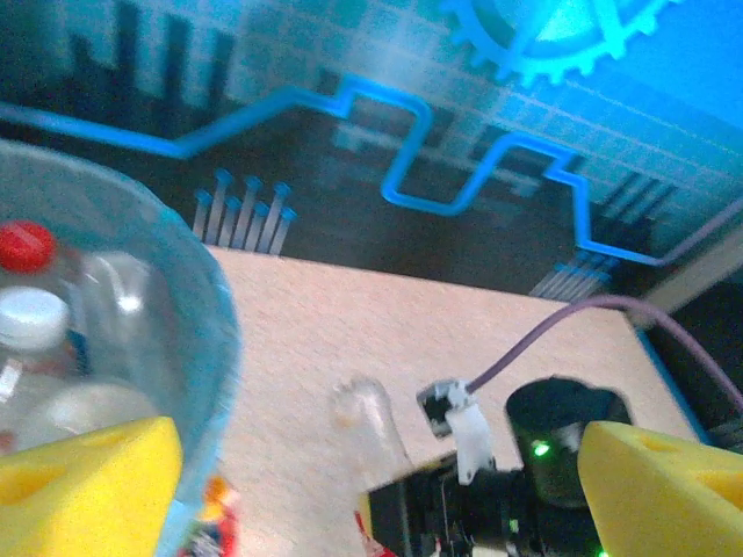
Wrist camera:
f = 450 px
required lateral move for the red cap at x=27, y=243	Left
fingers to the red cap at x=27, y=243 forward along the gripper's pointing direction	7.0in
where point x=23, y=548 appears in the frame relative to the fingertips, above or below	Below
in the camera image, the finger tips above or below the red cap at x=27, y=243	Below
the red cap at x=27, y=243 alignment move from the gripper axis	Left by 8.3in, down by 1.2in
